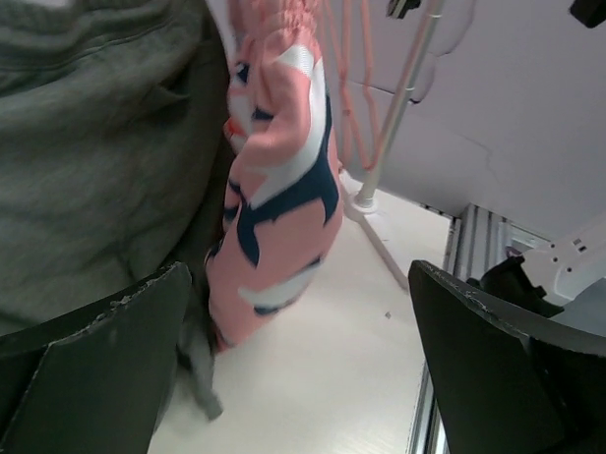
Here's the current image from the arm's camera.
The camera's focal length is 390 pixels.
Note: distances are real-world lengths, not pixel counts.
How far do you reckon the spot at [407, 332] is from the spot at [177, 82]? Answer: approximately 44.7cm
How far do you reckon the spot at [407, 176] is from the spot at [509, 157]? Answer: approximately 19.5cm
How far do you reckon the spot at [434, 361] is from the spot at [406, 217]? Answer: approximately 63.1cm
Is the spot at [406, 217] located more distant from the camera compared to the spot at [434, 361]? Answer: yep
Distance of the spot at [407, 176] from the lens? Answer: approximately 81.8cm
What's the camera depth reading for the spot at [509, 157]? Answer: approximately 71.1cm
